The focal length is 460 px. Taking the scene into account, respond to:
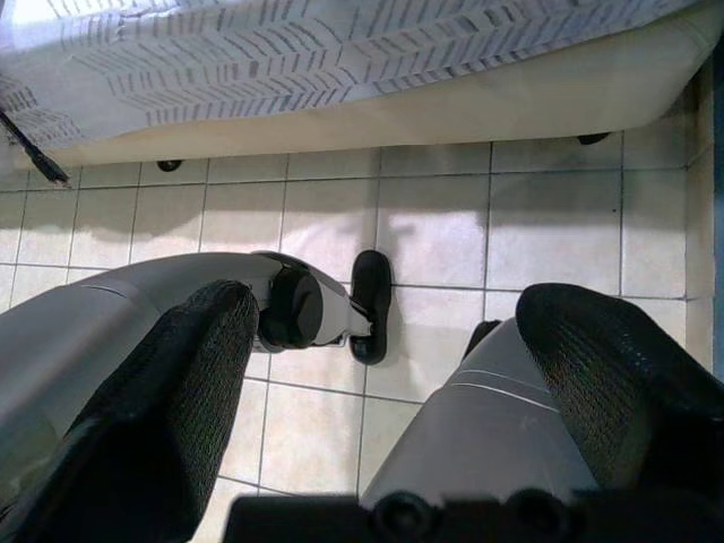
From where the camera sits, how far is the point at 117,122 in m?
0.644

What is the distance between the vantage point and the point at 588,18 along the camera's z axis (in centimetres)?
35.9

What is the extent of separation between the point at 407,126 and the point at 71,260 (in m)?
0.855

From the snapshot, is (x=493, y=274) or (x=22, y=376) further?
(x=493, y=274)

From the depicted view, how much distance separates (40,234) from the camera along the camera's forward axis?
1084mm

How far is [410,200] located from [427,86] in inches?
10.46

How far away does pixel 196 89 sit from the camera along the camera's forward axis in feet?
1.733

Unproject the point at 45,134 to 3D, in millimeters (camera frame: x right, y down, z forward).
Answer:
(-479, -203, 687)

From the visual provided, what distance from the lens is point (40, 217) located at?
42.89 inches

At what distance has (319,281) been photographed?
0.446m

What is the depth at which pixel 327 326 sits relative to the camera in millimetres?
462

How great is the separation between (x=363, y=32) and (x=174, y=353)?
1.293 feet

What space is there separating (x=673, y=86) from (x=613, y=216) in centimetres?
21.0

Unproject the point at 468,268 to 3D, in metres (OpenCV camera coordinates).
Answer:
(0.158, 0.001, 0.683)

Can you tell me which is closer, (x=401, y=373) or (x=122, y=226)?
(x=401, y=373)

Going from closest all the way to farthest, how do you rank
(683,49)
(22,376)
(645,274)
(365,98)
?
(22,376), (683,49), (365,98), (645,274)

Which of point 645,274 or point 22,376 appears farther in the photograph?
point 645,274

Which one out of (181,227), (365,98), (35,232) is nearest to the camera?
(365,98)

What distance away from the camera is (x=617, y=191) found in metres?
0.619

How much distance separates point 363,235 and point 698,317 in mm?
471

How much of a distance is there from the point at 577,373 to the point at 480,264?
0.613 meters

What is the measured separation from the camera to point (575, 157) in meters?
0.640

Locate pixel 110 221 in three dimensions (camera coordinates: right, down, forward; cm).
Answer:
(-54.4, -10.1, 98.1)
